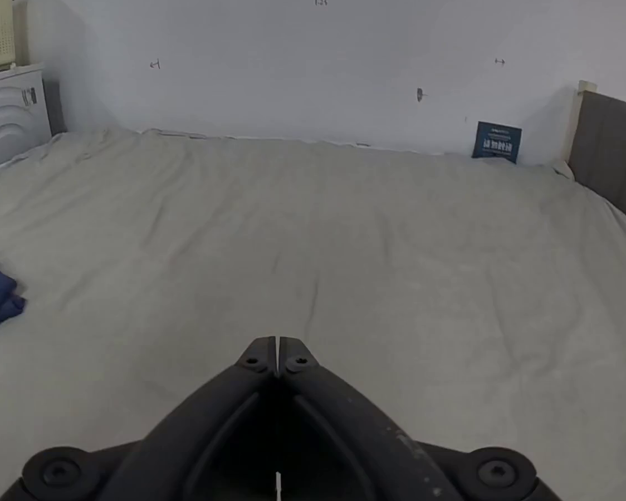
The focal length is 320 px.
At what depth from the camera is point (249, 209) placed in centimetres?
55.0

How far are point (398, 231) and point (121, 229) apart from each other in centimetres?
46.6

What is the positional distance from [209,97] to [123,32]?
488mm

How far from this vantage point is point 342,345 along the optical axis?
33.5 centimetres

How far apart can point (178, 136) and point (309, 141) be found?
0.456m

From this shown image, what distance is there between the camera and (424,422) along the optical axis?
26.3 centimetres

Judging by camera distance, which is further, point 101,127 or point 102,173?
point 101,127

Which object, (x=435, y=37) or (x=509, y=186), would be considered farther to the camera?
(x=435, y=37)

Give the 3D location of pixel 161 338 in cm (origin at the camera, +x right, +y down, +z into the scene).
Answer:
(-16.3, 10.1, 31.4)

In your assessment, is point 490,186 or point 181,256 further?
point 490,186

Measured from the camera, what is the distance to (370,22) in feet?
2.638

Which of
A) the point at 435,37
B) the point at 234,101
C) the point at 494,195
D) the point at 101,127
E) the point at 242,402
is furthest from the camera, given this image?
the point at 101,127

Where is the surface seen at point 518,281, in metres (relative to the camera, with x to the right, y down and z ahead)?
(0.306, 0.056, 0.413)

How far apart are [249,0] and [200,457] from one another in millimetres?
1149

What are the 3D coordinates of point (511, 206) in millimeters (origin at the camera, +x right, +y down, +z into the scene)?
(441, -81, 612)

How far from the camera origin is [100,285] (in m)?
0.357

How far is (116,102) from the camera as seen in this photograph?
1.055 m

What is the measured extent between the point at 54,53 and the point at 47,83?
168 millimetres

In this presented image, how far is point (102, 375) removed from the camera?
26.1cm

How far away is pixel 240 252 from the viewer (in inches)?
17.64

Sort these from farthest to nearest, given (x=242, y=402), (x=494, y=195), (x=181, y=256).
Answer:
(x=494, y=195), (x=181, y=256), (x=242, y=402)

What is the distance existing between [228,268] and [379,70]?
830 millimetres

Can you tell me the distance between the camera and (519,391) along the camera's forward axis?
0.915 ft
